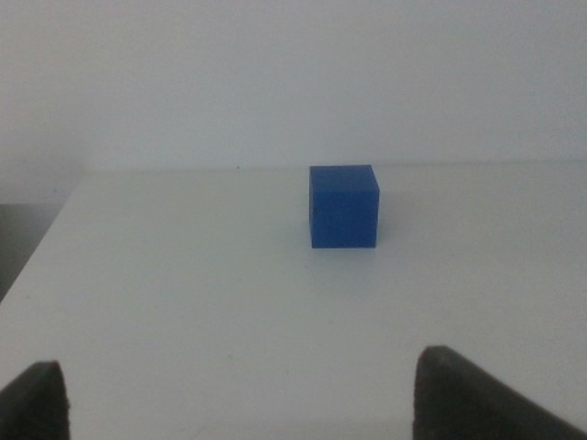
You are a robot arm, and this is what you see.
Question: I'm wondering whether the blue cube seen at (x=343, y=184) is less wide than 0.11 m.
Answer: Yes

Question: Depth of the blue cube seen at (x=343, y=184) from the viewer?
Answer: It's 459 mm away.

